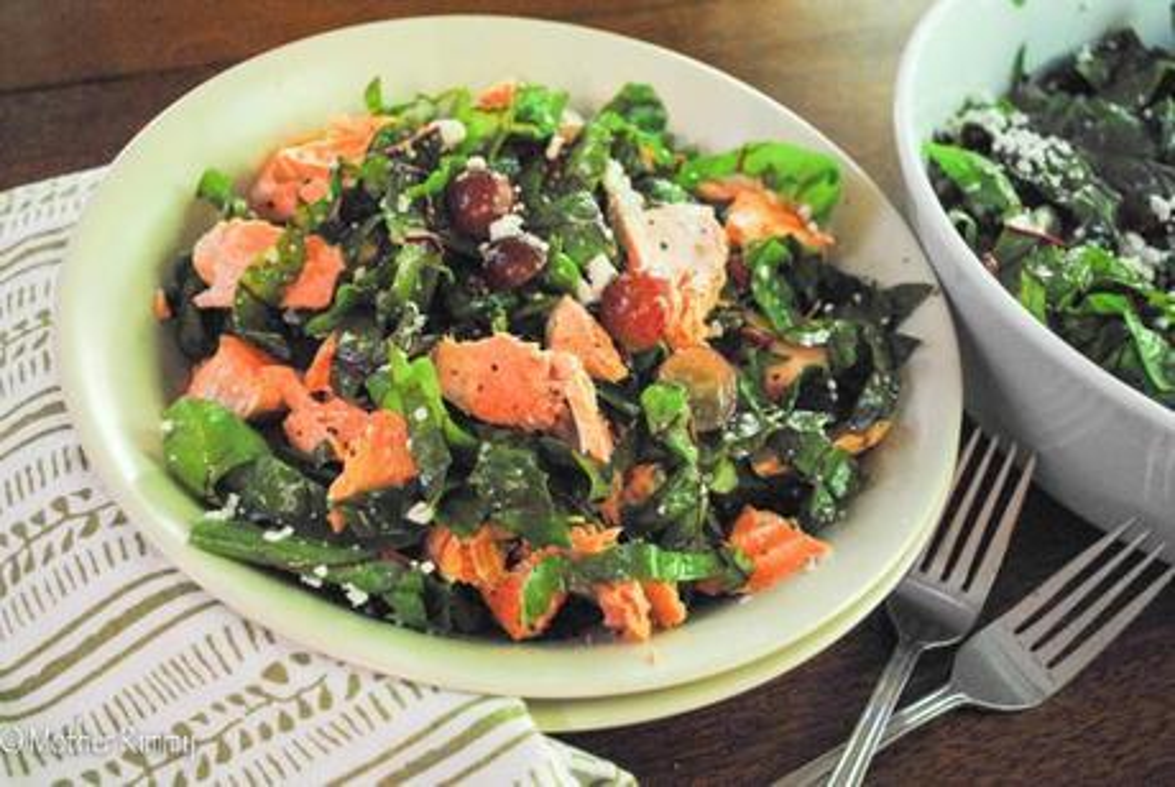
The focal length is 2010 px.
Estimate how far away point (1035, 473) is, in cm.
60.1
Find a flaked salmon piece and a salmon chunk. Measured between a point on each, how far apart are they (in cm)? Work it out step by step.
Flaked salmon piece: pixel (673, 254), depth ~ 58.7 cm
Salmon chunk: pixel (524, 389), depth ~ 53.8 cm
Difference in the image plane ~ 5.7 cm
Depth difference = 58.7 - 53.8 = 4.9 cm
Distance = sqrt(difference in the image plane**2 + depth difference**2) = sqrt(5.7**2 + 4.9**2) = 7.5 cm
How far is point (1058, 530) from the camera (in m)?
0.602
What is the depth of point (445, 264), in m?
0.580
